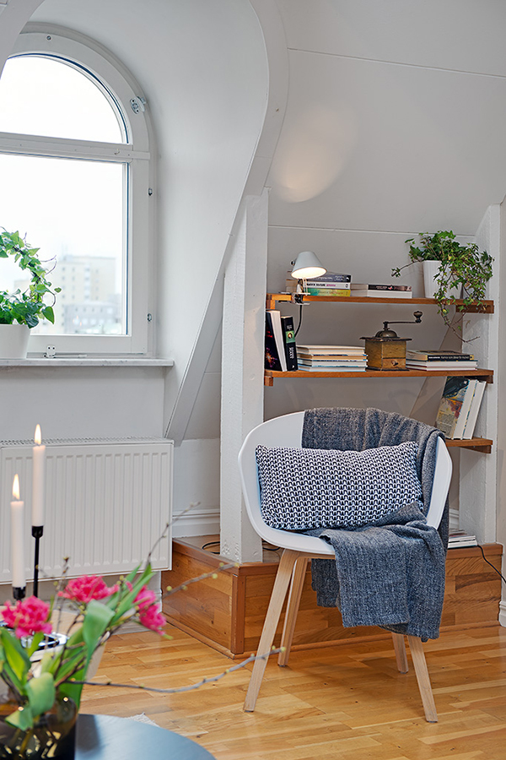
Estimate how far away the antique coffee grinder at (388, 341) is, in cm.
312.5
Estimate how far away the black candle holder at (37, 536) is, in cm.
132.4
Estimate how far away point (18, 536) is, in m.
1.19
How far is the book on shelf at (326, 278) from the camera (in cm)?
299.0
